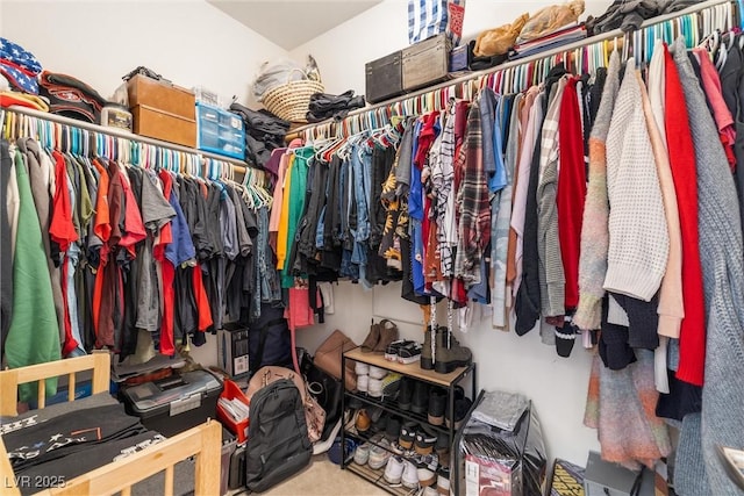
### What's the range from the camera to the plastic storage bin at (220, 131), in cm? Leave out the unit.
209.2

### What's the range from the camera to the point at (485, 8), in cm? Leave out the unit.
190.7

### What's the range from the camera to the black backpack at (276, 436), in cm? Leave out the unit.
183.7

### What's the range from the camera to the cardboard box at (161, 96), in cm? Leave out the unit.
182.8

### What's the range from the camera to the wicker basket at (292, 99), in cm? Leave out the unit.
219.5

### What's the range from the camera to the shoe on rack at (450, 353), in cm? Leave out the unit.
172.8

